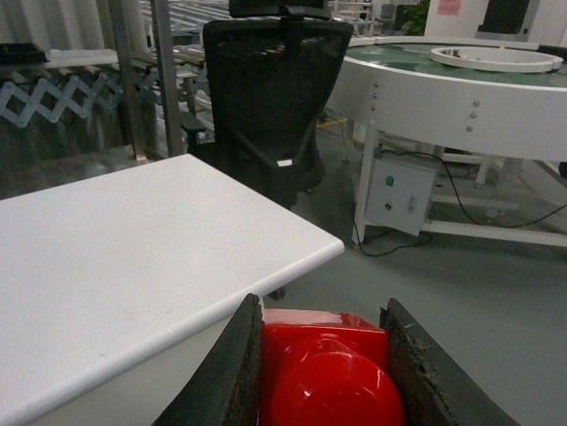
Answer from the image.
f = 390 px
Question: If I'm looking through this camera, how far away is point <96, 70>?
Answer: 167.2 cm

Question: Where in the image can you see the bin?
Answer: I can't find the bin in this picture.

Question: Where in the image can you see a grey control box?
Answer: <402, 192>

